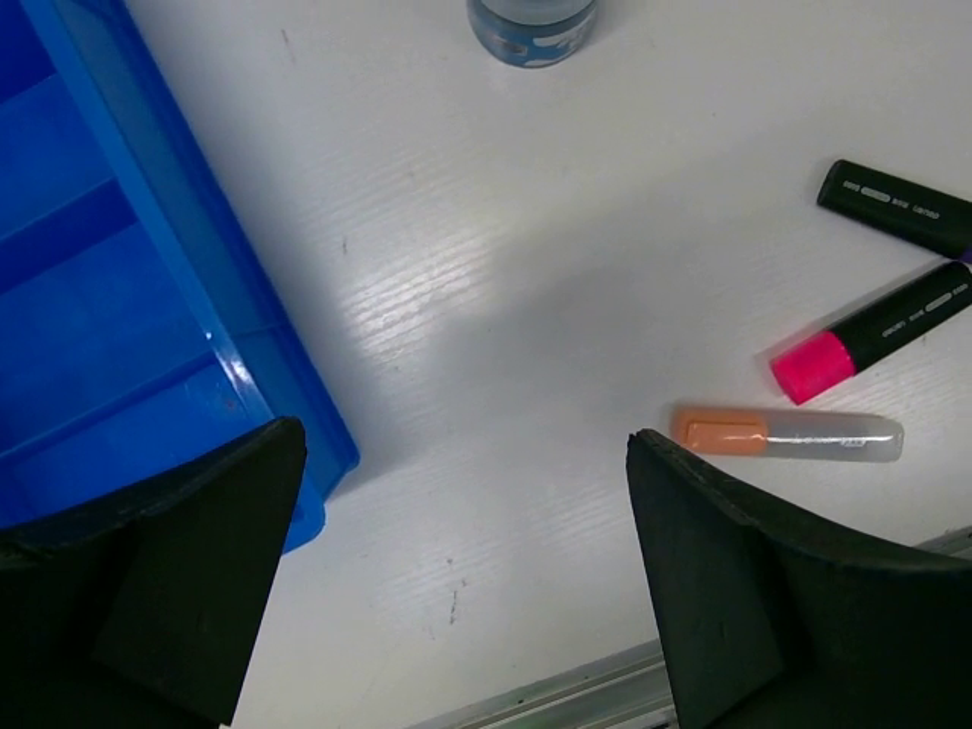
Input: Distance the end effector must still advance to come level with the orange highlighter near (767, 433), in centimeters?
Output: 8.9
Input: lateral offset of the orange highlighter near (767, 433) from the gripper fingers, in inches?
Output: 5.9 right
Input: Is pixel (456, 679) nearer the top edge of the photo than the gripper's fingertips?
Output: No.
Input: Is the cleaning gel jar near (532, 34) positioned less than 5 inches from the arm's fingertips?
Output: No.
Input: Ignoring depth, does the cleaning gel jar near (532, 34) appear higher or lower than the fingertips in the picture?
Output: Higher.
